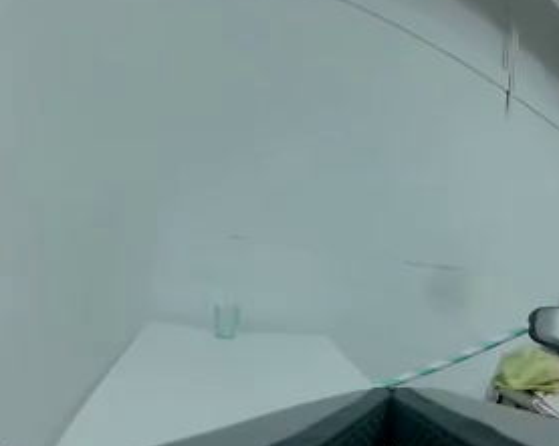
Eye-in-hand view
The distance from the camera to pixel (237, 5) is 1065 millimetres.
The distance from the camera to pixel (267, 356) is 809 millimetres.
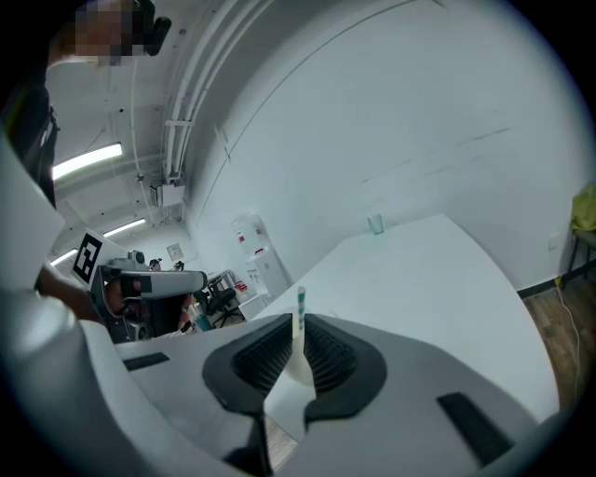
The distance from the camera to pixel (207, 230) is 2475 millimetres.
The distance from the camera to pixel (331, 176) is 875 millimetres.
